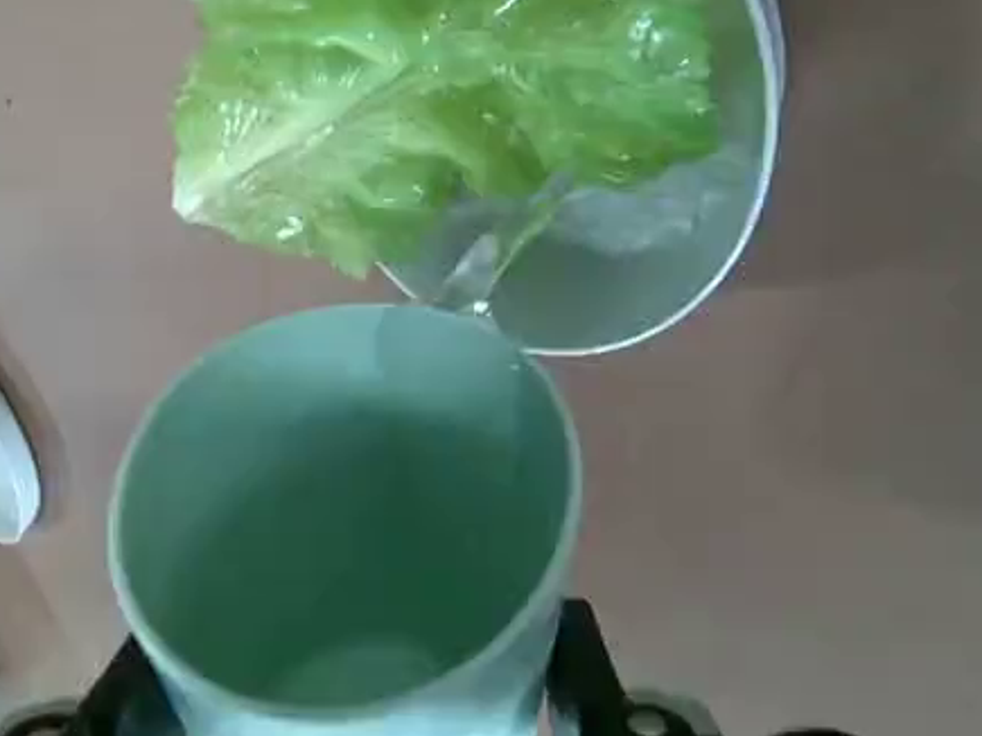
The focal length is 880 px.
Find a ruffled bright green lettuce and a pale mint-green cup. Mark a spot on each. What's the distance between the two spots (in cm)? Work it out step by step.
Ruffled bright green lettuce: at (452, 1), depth ~ 18.1 cm
Pale mint-green cup: at (353, 545), depth ~ 16.7 cm
Offset across the image ~ 11.1 cm
Depth offset = 18.1 - 16.7 = 1.4 cm
Distance = sqrt(offset across the image**2 + depth offset**2) = sqrt(11.1**2 + 1.4**2) = 11.2 cm
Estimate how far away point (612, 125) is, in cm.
17.3
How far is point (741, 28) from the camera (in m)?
0.16
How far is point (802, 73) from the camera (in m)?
0.20
